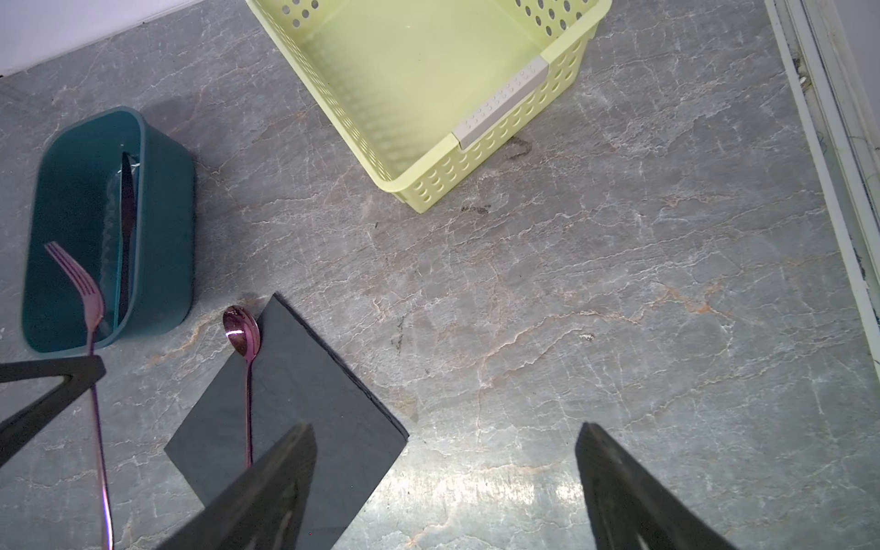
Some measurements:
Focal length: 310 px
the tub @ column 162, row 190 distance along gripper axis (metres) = 0.273
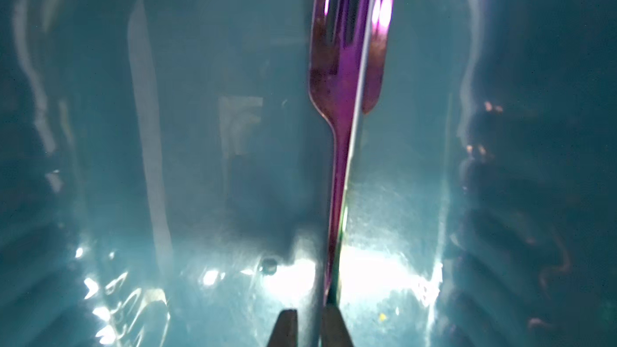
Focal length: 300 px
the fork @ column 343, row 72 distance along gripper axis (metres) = 0.031
